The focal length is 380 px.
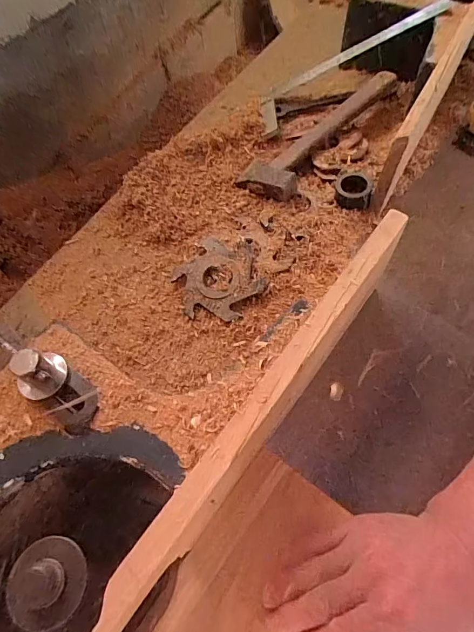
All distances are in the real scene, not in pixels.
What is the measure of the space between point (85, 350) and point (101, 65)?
3.535ft

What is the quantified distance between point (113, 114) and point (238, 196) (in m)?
0.878

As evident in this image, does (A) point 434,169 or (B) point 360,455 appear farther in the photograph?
(A) point 434,169

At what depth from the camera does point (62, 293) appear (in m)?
0.482

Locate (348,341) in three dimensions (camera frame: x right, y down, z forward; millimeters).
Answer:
(127, 29, 431)

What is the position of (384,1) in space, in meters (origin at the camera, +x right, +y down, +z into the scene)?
(0.217, -0.464, 0.560)

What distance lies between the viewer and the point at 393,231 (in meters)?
0.354

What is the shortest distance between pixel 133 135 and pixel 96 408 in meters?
1.206

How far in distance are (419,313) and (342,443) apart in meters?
0.185

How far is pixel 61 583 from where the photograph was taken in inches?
8.74

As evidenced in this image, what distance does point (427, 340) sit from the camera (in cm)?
43.2

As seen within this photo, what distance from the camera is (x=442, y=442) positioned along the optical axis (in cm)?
37.4

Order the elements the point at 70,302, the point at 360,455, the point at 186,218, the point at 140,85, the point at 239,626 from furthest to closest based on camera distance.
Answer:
the point at 140,85, the point at 186,218, the point at 70,302, the point at 360,455, the point at 239,626

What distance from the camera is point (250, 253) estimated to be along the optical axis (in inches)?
18.95

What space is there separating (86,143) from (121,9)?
37.4cm

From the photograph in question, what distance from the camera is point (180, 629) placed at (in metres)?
0.301

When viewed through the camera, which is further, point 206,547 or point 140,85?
point 140,85

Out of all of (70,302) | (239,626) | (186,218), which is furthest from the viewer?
(186,218)

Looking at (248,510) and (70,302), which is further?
(70,302)

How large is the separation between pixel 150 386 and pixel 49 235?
81.3 centimetres

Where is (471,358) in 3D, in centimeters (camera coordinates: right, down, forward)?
(25.8, 4.7, 41.7)

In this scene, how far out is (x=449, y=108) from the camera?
615 mm

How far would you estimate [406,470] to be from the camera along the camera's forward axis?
0.367 metres
